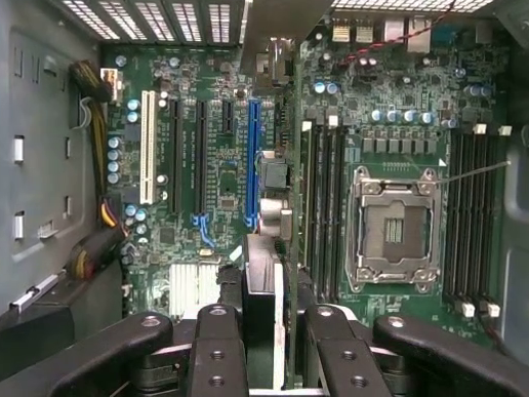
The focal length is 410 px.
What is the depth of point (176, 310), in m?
0.318
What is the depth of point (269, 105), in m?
0.317
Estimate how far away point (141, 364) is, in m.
0.094
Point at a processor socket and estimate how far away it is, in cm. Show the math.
Location: (395, 214)
Edge pixels: (391, 283), (394, 179)
Span in pixels = √((394 − 391)² + (283 − 179)²) = 104 px
Actual span ≈ 8.5 cm
Depth = focal length × actual span / span in pixels = 410 × 8.5 / 104 = 33.5 cm
